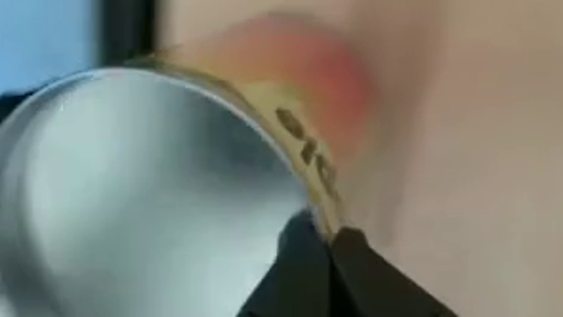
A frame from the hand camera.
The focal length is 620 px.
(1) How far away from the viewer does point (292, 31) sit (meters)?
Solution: 0.179 m.
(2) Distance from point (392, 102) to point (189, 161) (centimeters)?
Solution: 7.6 cm.
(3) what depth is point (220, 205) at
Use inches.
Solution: 5.0 in.
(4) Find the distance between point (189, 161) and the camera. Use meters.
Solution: 0.126 m.
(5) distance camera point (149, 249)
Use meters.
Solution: 0.129 m.
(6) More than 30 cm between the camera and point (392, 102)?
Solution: No.
